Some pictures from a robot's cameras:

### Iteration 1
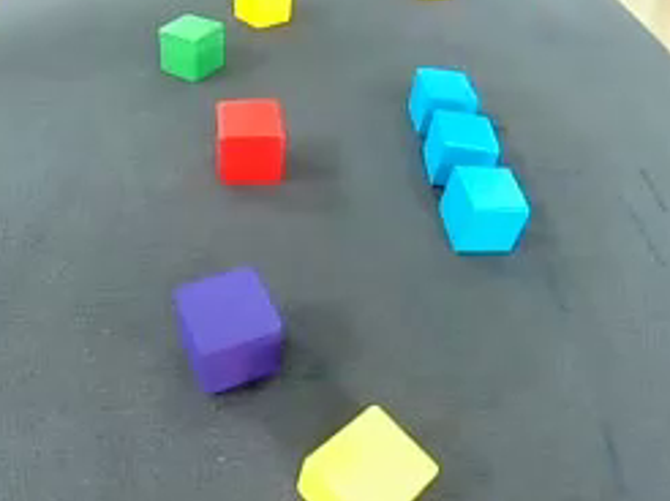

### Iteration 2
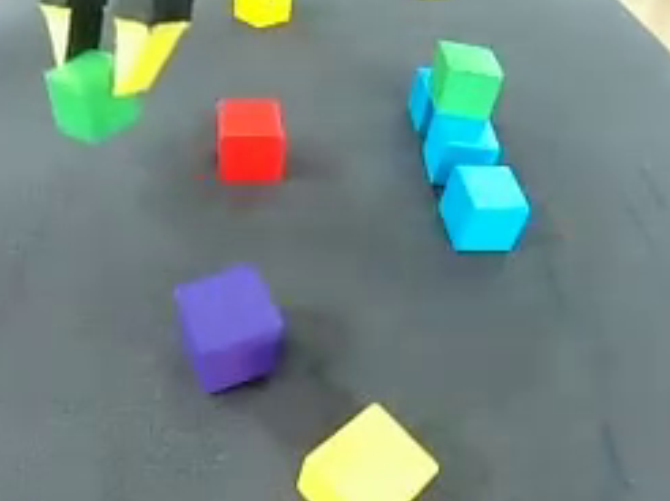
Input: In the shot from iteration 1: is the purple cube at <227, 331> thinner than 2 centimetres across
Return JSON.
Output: {"estimate": false}
